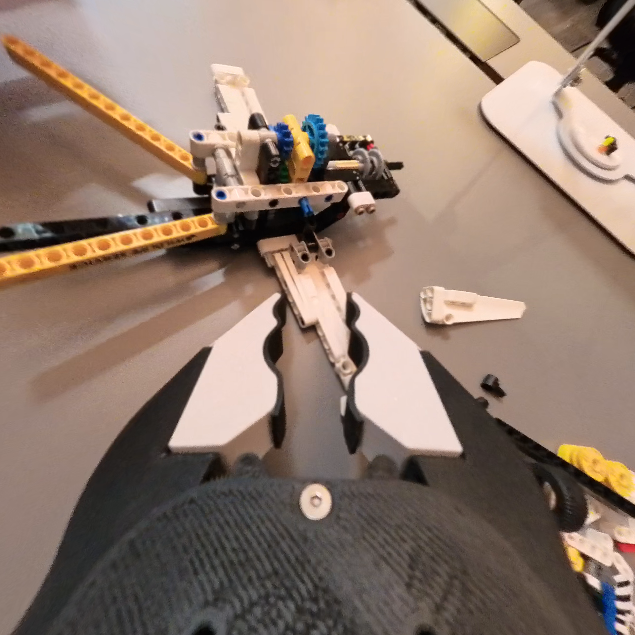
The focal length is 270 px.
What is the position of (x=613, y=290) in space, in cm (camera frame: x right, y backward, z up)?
(25.3, -22.8, 2.3)

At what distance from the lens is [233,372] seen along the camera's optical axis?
3.27 inches

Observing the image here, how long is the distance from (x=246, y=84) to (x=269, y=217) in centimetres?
12.3

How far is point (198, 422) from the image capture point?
0.068 metres

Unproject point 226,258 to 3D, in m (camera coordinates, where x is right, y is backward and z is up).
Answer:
(-0.054, -0.157, 0.035)

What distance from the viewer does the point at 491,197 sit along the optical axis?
228 millimetres

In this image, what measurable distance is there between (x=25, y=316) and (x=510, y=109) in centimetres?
41.7

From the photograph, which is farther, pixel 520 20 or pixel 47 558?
pixel 520 20

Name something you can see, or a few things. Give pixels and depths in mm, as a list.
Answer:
- loose white panel (470, 306): 186 mm
- grey desk (446, 206): 213 mm

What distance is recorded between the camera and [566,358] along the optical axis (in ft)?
0.637

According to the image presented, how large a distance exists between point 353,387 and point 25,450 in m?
0.142

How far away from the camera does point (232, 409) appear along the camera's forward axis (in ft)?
0.235

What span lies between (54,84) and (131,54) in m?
0.095

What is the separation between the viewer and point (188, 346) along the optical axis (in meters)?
0.139

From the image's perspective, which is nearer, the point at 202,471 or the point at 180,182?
the point at 202,471

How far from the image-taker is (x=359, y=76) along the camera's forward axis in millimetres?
235

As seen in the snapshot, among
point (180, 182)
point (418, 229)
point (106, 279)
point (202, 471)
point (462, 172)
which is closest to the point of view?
point (202, 471)

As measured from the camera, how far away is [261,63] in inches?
8.33
